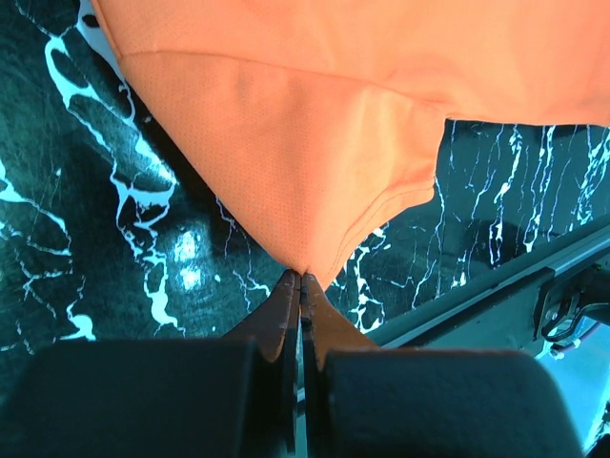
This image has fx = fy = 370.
[request] Of the two, the spot at pixel (385, 108) and the spot at pixel (293, 293), which one is farther back?
[reply] spot at pixel (385, 108)
[request] So which is further, the spot at pixel (90, 216) or the spot at pixel (526, 90)?
[reply] spot at pixel (526, 90)
[request] How far are the spot at pixel (327, 277) and the spot at pixel (38, 188) from each other in millimeters? Digits only.
[reply] 122
[request] How far is the spot at pixel (327, 277) from where the picture was taken in millimeters? Digits only.
[reply] 171
[request] Which is farther out, the spot at pixel (38, 188) or the spot at pixel (335, 31)?
[reply] spot at pixel (335, 31)
[request] Tell me how far it is between the spot at pixel (385, 108) and the spot at pixel (526, 90). Answer in millimeters. Digits only.
[reply] 150
[request] How long would a straight line from the spot at pixel (335, 31) to the spot at pixel (293, 293) be in millimeters? Digits only.
[reply] 132
